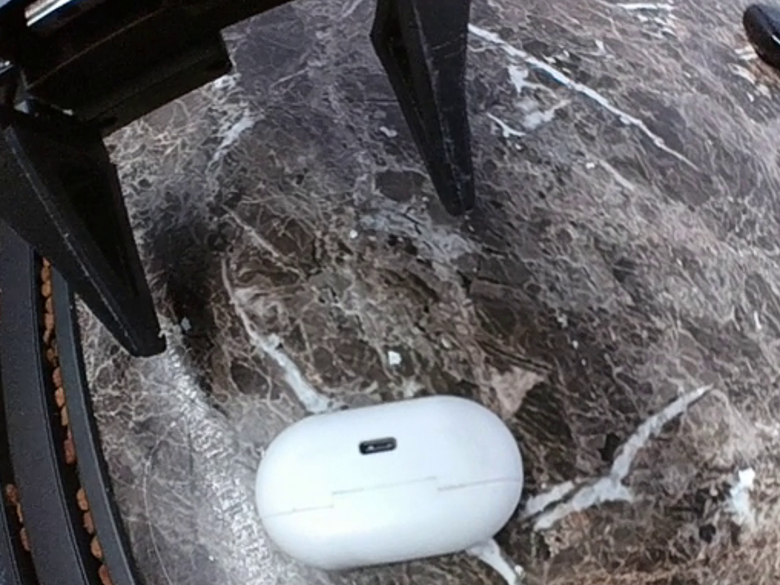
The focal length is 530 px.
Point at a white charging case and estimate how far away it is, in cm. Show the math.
Location: (410, 479)
Edges: (256, 504), (520, 462)
Apparent size = √((520 - 256)² + (504 - 462)²) = 267 px
Physical size ≈ 6.5 cm
Distance from the camera = focal length × physical size / apparent size = 530 × 6.5 / 267 = 12.9 cm
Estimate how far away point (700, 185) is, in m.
0.19
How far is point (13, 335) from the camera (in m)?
0.15
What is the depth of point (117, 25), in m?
0.09
